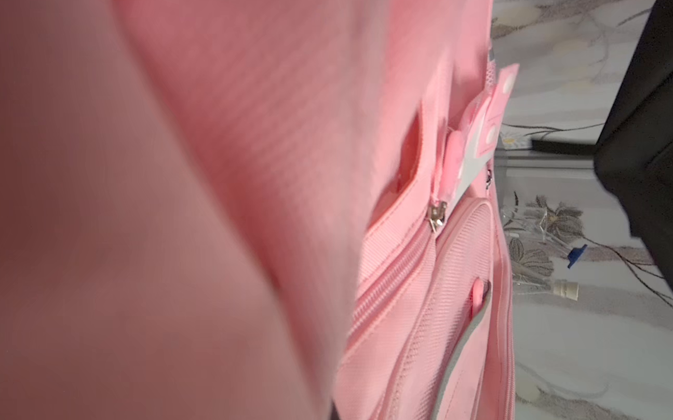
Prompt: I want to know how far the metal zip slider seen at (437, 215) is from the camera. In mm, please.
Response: 163 mm

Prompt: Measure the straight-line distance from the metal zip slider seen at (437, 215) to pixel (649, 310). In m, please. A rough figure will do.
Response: 0.71 m

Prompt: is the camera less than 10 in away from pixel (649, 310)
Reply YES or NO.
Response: NO

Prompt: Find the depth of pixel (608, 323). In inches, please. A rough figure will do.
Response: 27 in

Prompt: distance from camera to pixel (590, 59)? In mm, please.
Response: 522 mm

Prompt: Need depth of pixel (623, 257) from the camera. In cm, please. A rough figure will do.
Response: 71 cm

